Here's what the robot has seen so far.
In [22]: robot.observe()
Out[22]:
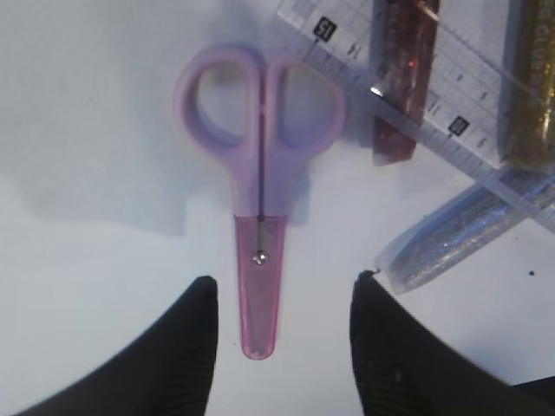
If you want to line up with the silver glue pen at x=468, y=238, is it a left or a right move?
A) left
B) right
B)
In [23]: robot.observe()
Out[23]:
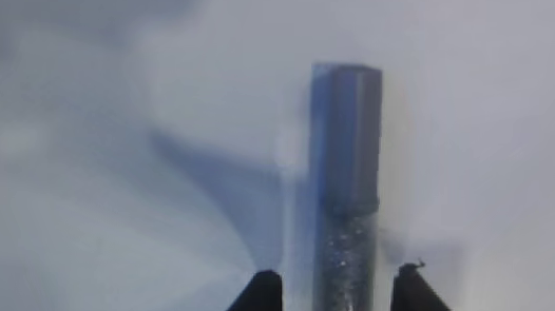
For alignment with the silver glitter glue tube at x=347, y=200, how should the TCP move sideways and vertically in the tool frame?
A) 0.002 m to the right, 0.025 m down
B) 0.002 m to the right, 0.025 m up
B)
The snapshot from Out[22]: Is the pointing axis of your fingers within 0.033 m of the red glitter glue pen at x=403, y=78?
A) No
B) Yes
A)
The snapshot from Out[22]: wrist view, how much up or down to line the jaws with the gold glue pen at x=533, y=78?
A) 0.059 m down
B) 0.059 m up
B)
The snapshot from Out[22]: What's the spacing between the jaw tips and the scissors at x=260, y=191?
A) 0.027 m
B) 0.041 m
B)
